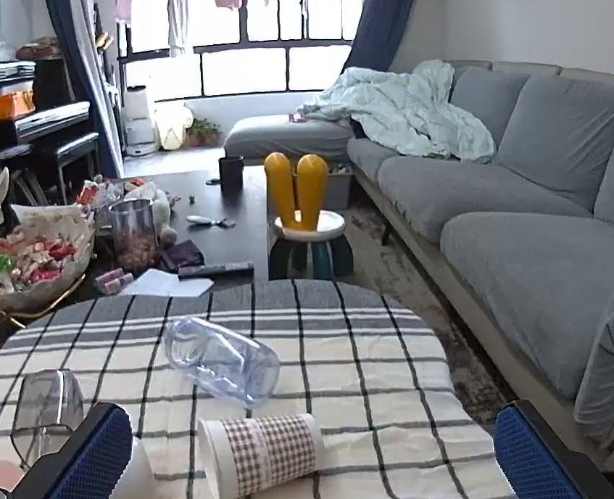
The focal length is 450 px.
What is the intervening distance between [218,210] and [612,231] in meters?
1.180

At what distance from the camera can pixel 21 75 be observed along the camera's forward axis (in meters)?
2.470

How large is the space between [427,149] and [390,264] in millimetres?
551

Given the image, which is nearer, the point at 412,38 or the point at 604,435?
the point at 604,435

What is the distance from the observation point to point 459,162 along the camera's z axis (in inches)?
69.91

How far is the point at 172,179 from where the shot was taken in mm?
1675

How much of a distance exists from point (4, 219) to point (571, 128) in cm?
278.7

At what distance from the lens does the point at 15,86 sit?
2.403 metres

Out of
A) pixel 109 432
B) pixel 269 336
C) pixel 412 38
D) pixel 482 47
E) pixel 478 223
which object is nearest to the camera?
pixel 109 432

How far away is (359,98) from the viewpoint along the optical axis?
8.477 feet

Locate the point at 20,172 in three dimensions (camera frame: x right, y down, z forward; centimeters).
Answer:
(-165.4, -46.9, 218.3)

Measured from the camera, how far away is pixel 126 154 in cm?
443.3

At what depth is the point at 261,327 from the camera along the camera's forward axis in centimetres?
55.9

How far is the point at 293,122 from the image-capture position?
108.73 inches

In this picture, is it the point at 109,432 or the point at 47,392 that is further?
the point at 47,392

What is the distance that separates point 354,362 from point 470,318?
2.413 ft

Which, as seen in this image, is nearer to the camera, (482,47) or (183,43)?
(482,47)

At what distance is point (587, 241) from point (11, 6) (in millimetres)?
3780

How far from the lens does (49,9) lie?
273.1 centimetres

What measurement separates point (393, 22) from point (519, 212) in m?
2.510

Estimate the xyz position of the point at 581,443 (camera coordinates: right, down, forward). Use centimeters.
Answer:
(48.6, 33.5, 62.7)

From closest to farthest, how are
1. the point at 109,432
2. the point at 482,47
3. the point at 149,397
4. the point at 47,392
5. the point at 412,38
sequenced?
the point at 109,432, the point at 47,392, the point at 149,397, the point at 482,47, the point at 412,38

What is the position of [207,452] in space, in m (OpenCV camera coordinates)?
(-0.079, 0.158, 0.320)
